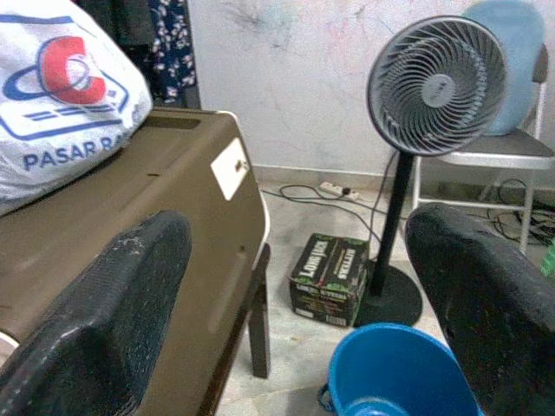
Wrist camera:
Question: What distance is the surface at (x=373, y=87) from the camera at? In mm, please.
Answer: That's 691 mm.

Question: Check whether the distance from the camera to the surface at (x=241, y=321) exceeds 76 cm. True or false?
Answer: False

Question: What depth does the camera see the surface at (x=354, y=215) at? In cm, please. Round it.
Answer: The camera is 147 cm from the surface at (x=354, y=215).

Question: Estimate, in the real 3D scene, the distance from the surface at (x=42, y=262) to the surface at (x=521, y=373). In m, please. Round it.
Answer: About 0.29 m apart.

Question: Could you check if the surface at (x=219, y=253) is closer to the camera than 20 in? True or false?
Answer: True

